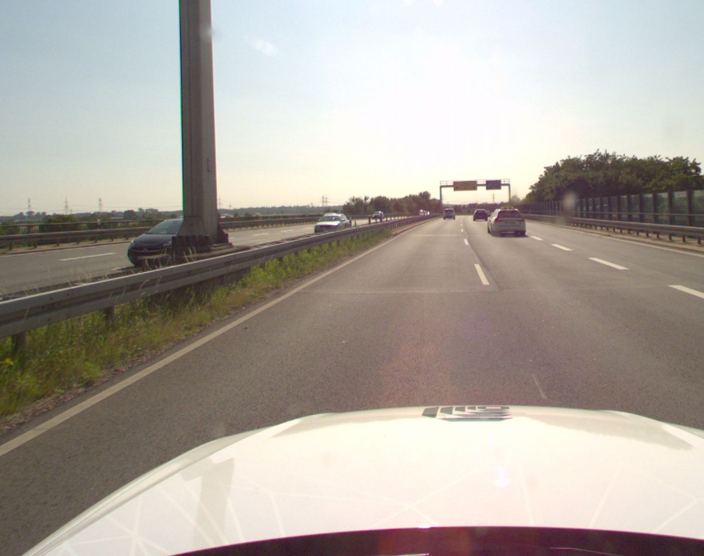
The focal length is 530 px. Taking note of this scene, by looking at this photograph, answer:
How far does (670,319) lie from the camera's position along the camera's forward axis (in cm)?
652

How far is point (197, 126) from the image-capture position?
31.2ft

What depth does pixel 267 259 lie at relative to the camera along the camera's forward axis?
453 inches

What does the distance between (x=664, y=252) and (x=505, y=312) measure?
472 inches

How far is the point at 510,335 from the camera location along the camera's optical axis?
6.22m

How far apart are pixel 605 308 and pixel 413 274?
549 cm

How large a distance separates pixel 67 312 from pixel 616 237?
23.7 meters

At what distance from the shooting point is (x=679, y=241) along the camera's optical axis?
62.7 ft

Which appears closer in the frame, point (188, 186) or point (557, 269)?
point (188, 186)

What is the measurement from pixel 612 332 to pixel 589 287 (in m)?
3.63

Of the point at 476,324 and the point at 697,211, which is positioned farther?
the point at 697,211

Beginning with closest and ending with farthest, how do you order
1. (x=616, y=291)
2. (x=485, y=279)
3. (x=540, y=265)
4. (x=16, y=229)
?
(x=616, y=291) < (x=485, y=279) < (x=540, y=265) < (x=16, y=229)

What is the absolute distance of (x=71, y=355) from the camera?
593 centimetres

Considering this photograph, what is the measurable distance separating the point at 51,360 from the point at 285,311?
11.2 feet

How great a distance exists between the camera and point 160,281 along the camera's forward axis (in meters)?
7.75

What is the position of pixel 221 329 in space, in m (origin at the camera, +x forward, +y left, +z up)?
(7.47, 1.59, -0.61)

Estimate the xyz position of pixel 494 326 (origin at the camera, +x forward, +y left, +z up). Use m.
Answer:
(6.71, -1.84, -0.62)

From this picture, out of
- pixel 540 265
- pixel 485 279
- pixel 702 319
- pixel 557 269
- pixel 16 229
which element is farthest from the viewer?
pixel 16 229

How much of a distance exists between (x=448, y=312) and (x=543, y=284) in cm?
327

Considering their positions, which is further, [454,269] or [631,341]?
[454,269]

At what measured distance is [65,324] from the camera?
6125mm

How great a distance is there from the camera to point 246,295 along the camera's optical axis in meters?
9.34

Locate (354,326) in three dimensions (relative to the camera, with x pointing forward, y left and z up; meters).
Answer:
(7.13, -0.09, -0.60)
